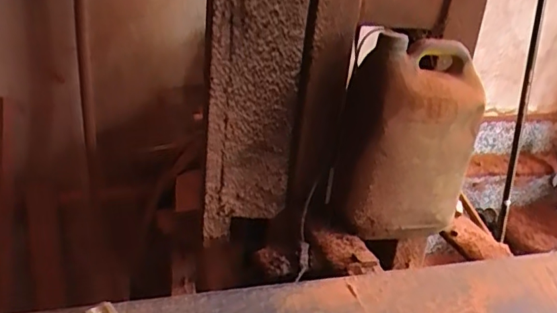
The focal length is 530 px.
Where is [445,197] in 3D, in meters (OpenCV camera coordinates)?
(0.246, 0.060, 0.782)

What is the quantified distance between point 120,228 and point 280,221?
51.8 cm

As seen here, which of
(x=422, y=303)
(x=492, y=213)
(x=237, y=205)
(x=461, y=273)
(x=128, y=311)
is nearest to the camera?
(x=128, y=311)

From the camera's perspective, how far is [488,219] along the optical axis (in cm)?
164.2

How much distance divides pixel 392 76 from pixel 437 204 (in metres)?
0.213

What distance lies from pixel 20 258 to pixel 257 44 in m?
0.919

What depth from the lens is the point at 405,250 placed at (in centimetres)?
97.1

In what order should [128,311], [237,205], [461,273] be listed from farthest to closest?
1. [237,205]
2. [461,273]
3. [128,311]

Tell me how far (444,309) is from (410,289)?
0.044 meters

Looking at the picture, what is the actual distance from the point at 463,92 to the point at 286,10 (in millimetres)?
278

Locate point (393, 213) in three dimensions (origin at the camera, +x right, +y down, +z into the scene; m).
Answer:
(0.165, 0.081, 0.759)

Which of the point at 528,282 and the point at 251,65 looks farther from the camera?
the point at 251,65

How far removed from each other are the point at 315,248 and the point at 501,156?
1.270m

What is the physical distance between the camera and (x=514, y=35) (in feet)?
5.661

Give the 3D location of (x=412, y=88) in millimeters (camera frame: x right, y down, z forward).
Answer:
(177, -89, 702)

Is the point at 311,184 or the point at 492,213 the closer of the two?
the point at 311,184

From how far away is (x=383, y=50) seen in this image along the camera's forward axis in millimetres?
764

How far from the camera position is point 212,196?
0.790 m

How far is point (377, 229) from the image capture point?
772 mm

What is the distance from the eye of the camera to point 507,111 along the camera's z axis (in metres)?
1.791

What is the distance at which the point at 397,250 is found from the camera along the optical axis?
0.961m

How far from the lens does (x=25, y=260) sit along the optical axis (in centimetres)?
131.4

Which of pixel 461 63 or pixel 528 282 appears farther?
pixel 461 63
